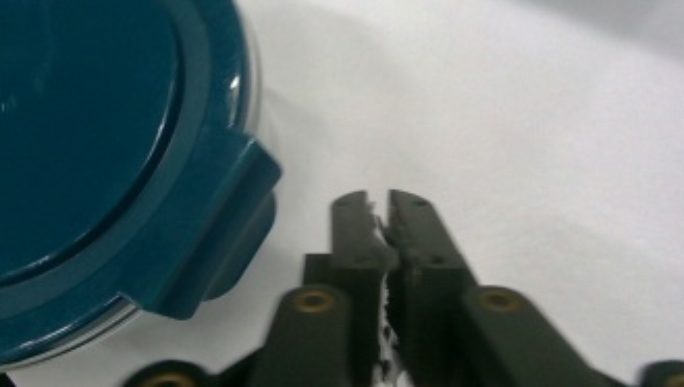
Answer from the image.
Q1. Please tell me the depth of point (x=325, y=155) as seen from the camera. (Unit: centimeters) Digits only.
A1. 18.9

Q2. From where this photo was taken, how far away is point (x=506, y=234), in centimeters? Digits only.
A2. 16.4

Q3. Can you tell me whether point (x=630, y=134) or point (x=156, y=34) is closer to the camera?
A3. point (x=156, y=34)

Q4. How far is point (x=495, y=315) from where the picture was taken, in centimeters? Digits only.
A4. 6.8

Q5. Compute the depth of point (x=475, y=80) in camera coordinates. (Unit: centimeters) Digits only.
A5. 18.8

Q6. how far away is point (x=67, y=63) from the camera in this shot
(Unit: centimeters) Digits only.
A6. 13.7

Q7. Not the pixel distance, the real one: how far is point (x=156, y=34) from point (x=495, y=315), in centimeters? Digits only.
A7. 12.3

